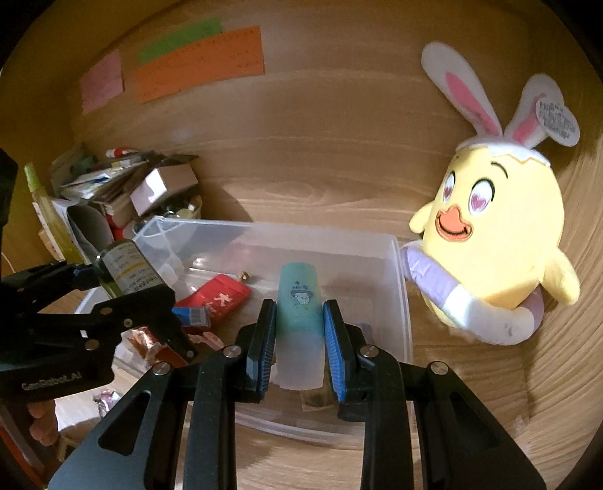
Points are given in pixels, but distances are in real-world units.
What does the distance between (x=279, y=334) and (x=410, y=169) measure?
0.765 ft

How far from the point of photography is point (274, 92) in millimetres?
215

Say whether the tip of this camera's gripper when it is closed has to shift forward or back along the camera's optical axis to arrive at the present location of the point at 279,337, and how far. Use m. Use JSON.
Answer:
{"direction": "back", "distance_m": 0.023}

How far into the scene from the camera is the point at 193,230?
229 millimetres

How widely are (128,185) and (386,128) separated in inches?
12.38

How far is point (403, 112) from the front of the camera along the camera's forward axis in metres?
0.198

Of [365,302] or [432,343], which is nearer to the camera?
[432,343]

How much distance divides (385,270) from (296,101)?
0.199 metres

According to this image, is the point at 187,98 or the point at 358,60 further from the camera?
the point at 187,98

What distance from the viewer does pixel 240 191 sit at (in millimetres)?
309

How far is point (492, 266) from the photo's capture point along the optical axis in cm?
12.2

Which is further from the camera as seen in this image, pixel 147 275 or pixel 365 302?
pixel 365 302

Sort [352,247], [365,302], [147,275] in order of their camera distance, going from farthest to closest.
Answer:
[365,302]
[352,247]
[147,275]

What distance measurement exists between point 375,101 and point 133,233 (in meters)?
0.359

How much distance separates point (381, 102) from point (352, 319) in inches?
8.83

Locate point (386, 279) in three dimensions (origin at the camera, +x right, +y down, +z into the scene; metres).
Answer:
(0.079, 0.025, 0.197)

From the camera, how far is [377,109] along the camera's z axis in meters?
0.203

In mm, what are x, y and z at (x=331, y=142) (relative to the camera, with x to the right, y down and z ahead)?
(39, -123, 242)

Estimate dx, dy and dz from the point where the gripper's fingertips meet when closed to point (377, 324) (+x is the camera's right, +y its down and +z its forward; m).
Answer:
(0.069, 0.027, 0.059)

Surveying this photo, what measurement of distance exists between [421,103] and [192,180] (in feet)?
1.004

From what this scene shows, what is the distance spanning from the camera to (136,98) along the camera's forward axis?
23.3 centimetres

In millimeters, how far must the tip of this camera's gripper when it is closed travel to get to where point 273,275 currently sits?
123

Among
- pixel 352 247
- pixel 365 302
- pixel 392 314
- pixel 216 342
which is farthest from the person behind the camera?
pixel 365 302

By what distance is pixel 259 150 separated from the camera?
0.266 m

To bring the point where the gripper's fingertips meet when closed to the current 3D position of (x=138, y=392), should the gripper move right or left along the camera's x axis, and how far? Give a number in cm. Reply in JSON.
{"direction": "left", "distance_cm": 5.0}

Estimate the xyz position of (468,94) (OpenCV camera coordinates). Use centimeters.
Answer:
(16.0, -14.7, 13.5)

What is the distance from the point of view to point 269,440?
134 mm
